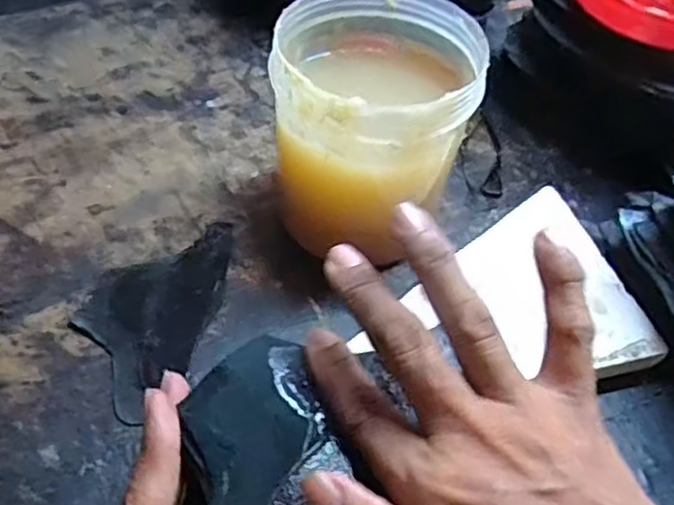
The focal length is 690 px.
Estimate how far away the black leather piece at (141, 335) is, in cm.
43.2
